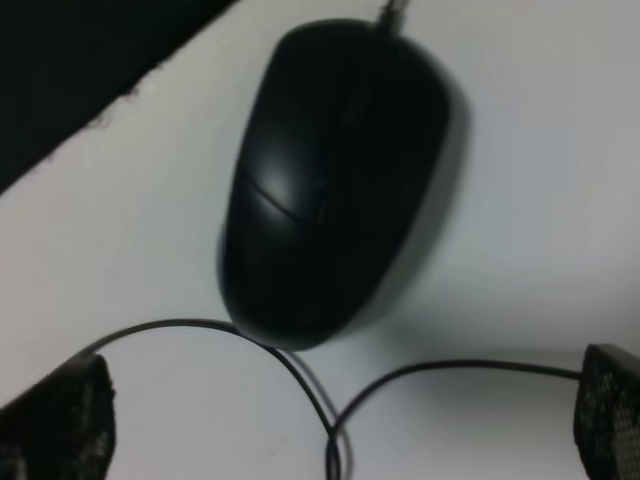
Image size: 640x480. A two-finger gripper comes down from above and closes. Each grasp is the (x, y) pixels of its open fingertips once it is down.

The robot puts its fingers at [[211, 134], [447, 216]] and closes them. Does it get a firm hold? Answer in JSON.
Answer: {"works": true}

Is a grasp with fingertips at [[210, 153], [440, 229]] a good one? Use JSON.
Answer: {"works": true}

